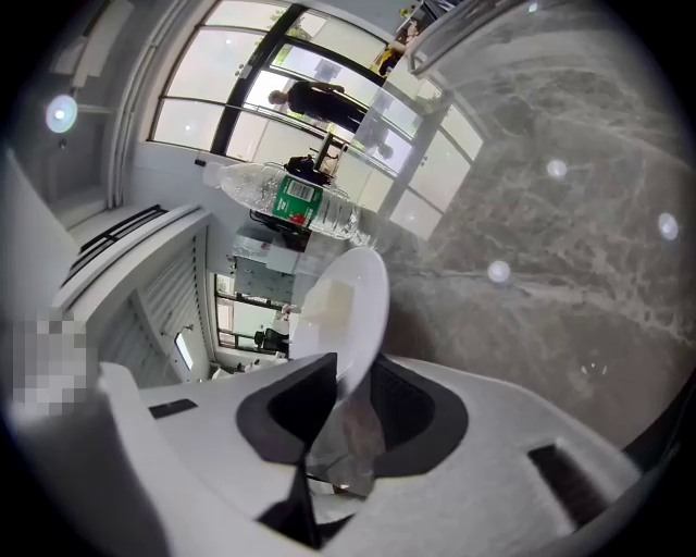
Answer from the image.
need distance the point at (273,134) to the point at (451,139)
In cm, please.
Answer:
374.8 centimetres.
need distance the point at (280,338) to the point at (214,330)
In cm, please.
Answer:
287.4 centimetres.
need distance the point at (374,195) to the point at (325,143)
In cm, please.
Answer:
297.0 centimetres.
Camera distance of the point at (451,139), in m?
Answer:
0.108 metres.
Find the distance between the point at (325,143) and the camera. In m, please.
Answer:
2.292 metres.
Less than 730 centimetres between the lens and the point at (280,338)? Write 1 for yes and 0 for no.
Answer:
1
